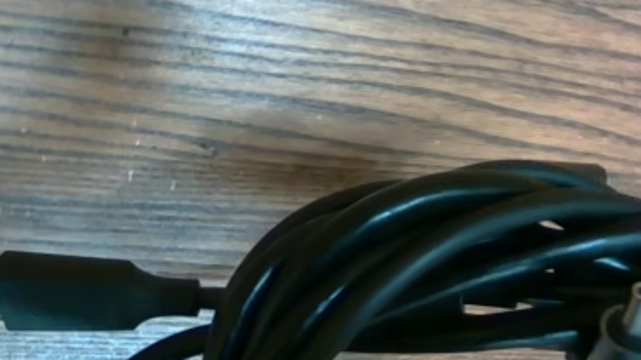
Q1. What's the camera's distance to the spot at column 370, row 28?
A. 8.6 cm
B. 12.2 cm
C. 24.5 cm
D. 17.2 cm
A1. D. 17.2 cm

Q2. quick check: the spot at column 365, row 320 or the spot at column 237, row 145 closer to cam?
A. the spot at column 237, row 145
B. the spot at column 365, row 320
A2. B. the spot at column 365, row 320

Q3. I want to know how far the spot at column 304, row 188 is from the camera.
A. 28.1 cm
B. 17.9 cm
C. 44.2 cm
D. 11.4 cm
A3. B. 17.9 cm

